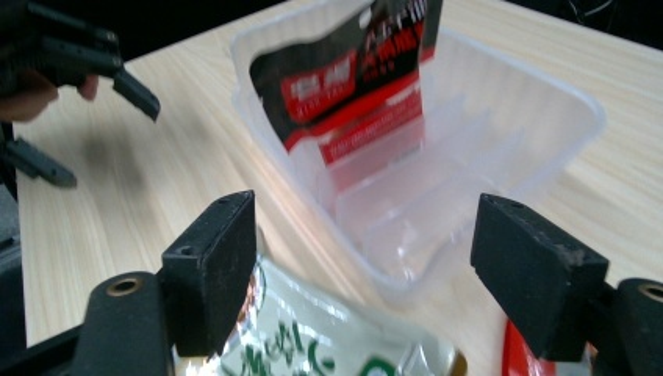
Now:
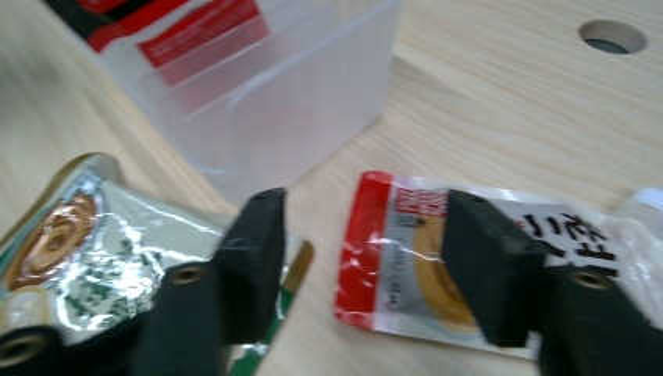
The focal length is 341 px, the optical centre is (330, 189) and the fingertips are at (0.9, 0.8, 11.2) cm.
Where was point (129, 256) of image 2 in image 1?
[285, 338]
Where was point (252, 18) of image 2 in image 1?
[414, 118]
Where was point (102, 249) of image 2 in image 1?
[261, 327]
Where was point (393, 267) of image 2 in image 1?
out of view
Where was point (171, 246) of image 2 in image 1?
[325, 334]
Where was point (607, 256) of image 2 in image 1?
out of view
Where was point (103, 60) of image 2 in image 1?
[290, 158]
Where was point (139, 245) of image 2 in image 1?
[295, 327]
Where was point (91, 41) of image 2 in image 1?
[286, 142]
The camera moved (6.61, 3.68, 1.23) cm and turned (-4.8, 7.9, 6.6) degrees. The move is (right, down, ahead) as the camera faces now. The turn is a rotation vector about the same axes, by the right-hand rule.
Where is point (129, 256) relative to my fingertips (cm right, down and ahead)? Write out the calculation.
Same point in image 1: (285, 338)
Lens distortion: small
With the camera's turn undone = (285, 338) rotated by (4.8, -7.9, -6.6) degrees = (254, 315)
Parallax in x = 254 - 129 = 125 px
Pixels from centre = 254 - 330 = -76 px
Depth = (focal length · move right - pixels from centre · move ahead) / parallax = (341 · 6.61 - (-76) · 1.23) / 125 = (2254.01 - (-93.48)) / 125 = 2347.49 / 125 = 18.8 cm
Right of the camera ≈ -11.3 cm
Down from the camera ≈ 3.7 cm
Offset = (right, down, depth) - fingertips = (-11.3, 3.7, 18.8) - (0.9, 0.8, 11.2) = (-12.2, 2.9, 7.6) cm
Would the fingertips close on that exact spot? no
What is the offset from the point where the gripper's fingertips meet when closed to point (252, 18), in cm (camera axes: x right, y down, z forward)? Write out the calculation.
Same point in image 1: (414, 118)
Lens distortion: small
With the camera's turn undone = (414, 118) rotated by (4.8, -7.9, -6.6) degrees = (357, 83)
Parallax in x = 357 - 252 = 105 px
Pixels from centre = 357 - 330 = 27 px
Depth = (focal length · move right - pixels from centre · move ahead) / parallax = (341 · 6.61 - 27 · 1.23) / 105 = (2254.01 - 33.21) / 105 = 2220.8 / 105 = 21.2 cm
Right of the camera = (x - centre x) · depth / focal length = (252 - 330) · 21.2 / 341 = -4.8 cm
Down from the camera = (y - centre y) · depth / focal length = (18 - 189) · 21.2 / 341 = -10.6 cm
Offset = (right, down, depth) - fingertips = (-4.8, -10.6, 21.2) - (0.9, 0.8, 11.2) = (-5.7, -11.4, 10.0) cm
Would the fingertips close on that exact spot? no
